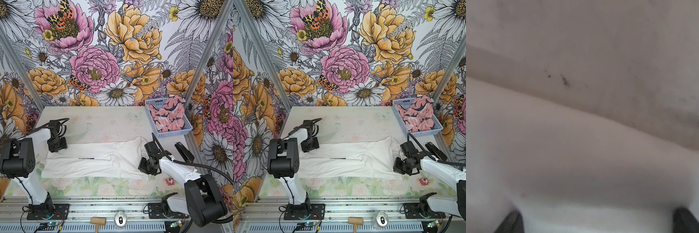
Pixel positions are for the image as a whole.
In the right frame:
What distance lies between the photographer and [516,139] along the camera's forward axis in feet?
0.29

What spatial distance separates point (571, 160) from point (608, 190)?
1.6cm

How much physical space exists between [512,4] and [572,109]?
0.03 metres

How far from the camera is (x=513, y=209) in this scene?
0.321 feet

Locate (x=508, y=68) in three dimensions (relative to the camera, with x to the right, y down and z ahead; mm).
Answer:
(-22, -14, 82)

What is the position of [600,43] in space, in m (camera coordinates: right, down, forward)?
(0.005, -0.020, 0.078)

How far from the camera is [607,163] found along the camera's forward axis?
3.54 inches

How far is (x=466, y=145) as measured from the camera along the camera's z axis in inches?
3.49

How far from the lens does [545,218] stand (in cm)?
9.9

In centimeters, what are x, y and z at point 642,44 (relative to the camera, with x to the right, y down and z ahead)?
(1.7, -2.0, 7.7)

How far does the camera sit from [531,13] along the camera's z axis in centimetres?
7.5

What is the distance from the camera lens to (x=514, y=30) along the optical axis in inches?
3.06

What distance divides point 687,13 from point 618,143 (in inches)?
1.65

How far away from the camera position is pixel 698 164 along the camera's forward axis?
0.09m

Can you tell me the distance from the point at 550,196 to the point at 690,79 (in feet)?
0.18

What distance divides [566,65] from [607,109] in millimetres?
18

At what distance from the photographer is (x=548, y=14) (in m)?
0.07
